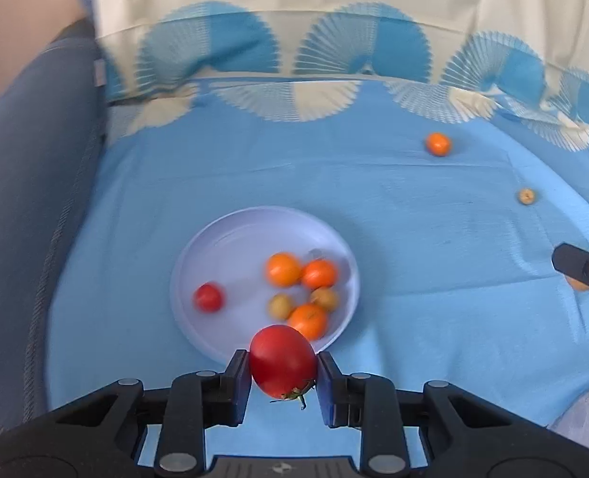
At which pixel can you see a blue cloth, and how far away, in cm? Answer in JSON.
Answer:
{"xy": [438, 250], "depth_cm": 42.3}

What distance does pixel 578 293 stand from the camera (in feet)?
1.249

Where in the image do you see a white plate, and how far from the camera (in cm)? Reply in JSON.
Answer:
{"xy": [219, 246], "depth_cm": 40.6}

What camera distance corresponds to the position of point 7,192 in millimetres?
307

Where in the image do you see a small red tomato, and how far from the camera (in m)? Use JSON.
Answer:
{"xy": [209, 297], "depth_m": 0.353}

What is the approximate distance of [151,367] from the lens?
0.327m

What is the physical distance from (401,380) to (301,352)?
24.3cm

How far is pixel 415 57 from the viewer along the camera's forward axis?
59.5 centimetres

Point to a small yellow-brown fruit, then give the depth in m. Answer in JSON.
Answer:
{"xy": [525, 196], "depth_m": 0.470}

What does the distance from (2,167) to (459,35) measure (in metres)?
0.775

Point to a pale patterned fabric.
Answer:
[565, 26]

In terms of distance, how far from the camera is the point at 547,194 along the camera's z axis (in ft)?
1.594

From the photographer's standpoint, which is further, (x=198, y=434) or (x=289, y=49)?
(x=289, y=49)

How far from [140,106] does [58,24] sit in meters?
0.402

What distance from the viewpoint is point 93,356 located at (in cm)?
32.2

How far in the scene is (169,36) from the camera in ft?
1.673

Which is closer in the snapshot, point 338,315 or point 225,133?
point 338,315

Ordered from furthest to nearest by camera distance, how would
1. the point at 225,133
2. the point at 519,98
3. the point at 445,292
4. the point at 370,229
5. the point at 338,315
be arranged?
the point at 519,98 > the point at 225,133 > the point at 370,229 > the point at 445,292 > the point at 338,315

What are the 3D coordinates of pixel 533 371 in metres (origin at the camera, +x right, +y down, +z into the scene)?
(0.284, 0.148, 0.327)

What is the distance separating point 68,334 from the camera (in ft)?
1.065

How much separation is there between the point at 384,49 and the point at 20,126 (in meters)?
0.608

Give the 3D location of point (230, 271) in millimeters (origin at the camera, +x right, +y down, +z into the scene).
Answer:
(-71, 36, 392)
